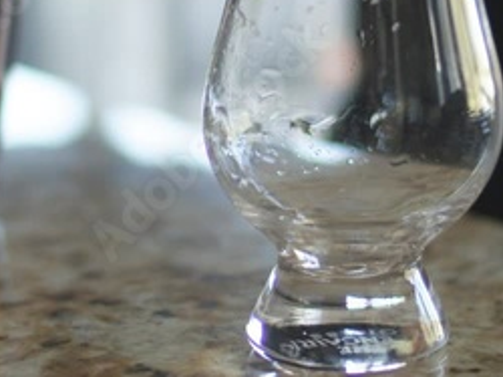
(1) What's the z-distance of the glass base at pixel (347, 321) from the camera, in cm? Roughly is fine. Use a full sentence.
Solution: Along the camera's viewing axis, the glass base at pixel (347, 321) is 48 cm out.
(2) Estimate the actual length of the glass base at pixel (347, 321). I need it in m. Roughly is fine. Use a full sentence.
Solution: The length of the glass base at pixel (347, 321) is about 0.04 m.
